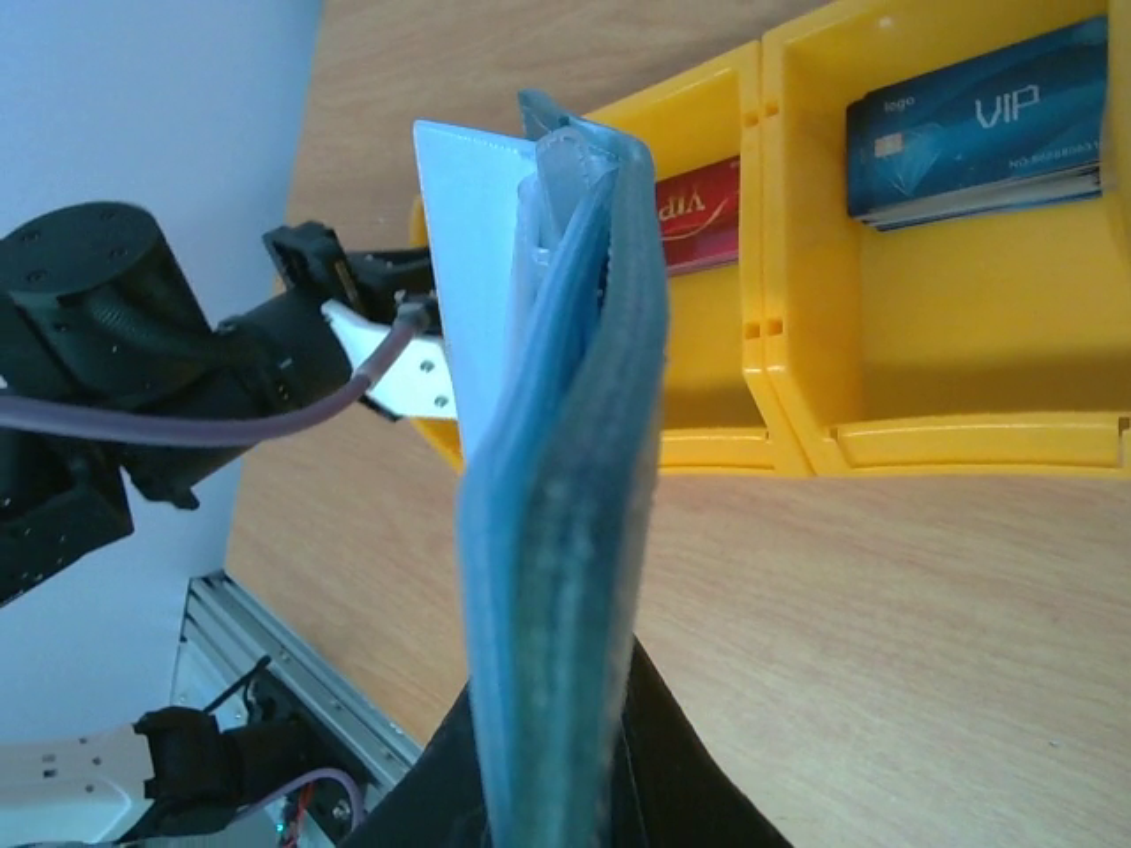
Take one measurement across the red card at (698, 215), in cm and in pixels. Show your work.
True size ≈ 5.4 cm
Edge pixels: (698, 170), (698, 269)
Size in pixels = 269 - 170 = 99 px
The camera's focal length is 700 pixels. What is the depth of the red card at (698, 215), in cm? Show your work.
Depth = focal length * true size / size in pixels = 700 * 5.4 / 99 = 38.2 cm
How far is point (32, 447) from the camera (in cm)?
26.6
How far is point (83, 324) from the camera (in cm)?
24.0
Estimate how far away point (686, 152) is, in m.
0.363
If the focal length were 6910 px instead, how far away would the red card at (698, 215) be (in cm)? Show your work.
Depth = focal length * true size / size in pixels = 6910 * 5.4 / 99 = 376.9 cm
